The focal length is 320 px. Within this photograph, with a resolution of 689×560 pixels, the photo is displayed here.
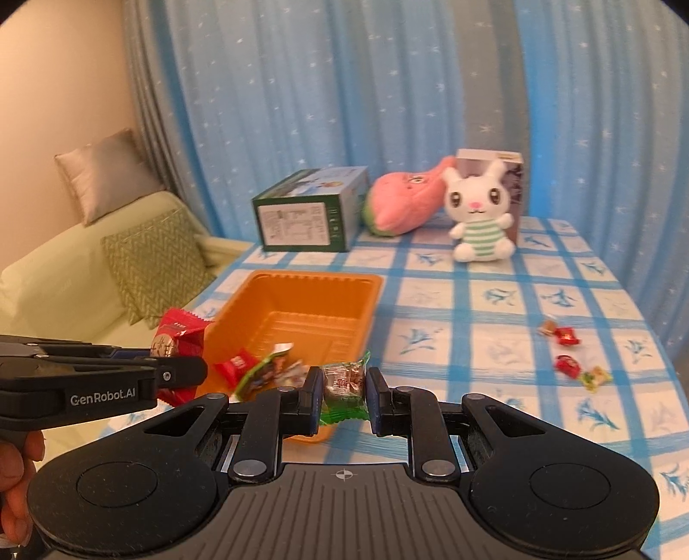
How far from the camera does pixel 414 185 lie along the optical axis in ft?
2.123

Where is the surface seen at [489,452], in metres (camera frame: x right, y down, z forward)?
(0.034, 0.035, 0.063)

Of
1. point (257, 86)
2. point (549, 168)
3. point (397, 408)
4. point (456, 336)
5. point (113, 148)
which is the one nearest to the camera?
point (397, 408)

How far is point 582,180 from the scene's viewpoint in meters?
0.620

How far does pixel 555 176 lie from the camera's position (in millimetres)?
669

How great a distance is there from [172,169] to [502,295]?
4.915 feet

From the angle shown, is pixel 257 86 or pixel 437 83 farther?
pixel 257 86

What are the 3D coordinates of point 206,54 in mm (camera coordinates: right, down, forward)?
(-542, -967, 920)

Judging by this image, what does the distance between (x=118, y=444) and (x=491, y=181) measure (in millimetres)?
605

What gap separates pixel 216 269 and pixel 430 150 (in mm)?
1007

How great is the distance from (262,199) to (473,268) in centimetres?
44.9

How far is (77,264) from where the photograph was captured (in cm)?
94.7

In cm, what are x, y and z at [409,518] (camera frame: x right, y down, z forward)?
(1.1, 3.6, 4.4)

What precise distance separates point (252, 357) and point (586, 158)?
2.848 feet

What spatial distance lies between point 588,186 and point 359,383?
2.787ft

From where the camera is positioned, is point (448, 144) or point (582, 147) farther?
point (448, 144)

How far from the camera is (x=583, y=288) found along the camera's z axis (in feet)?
1.495

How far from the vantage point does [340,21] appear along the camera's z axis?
69.2 centimetres

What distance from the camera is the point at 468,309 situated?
0.468 meters

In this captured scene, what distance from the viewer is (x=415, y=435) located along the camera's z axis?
70mm

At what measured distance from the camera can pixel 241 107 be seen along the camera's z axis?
39.80 inches

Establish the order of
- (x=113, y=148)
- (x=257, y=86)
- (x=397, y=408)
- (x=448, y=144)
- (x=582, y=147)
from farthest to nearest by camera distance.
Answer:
(x=113, y=148) > (x=257, y=86) > (x=448, y=144) > (x=582, y=147) > (x=397, y=408)

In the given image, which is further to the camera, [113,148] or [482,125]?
[113,148]
